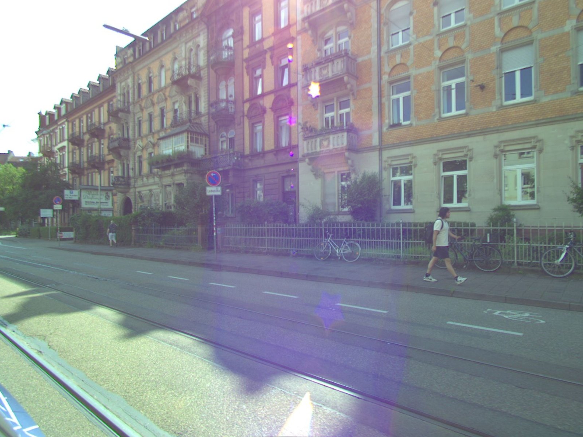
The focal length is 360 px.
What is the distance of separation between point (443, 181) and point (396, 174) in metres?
3.34

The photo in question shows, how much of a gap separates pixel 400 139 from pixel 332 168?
13.2ft

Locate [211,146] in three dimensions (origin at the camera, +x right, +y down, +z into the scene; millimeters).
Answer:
(-6026, -5276, 27520)

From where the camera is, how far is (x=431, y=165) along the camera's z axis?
16.7 m

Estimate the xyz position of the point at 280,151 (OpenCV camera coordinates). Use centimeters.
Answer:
(-70, -408, 2269)

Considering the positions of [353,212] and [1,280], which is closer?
[1,280]

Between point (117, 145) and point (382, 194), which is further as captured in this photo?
point (117, 145)

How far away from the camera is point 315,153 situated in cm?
1974

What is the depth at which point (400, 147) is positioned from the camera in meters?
17.5

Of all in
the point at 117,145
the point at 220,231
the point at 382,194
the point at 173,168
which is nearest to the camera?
the point at 382,194

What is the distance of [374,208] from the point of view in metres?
17.6

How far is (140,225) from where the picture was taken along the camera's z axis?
2329 cm

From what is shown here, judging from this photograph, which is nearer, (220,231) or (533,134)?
(533,134)

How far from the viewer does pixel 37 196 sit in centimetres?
4135

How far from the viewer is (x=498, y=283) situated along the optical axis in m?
8.42

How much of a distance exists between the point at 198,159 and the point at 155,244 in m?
8.38

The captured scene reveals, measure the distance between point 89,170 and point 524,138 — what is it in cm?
4225

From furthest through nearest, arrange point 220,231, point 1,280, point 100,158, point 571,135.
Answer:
1. point 100,158
2. point 220,231
3. point 571,135
4. point 1,280

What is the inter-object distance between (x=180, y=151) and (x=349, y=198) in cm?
1476

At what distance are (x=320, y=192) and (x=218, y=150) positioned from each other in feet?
33.4

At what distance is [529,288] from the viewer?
7.76 metres

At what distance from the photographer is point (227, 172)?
981 inches

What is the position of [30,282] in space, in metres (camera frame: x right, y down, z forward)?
(-7.24, 1.72, 10.02)
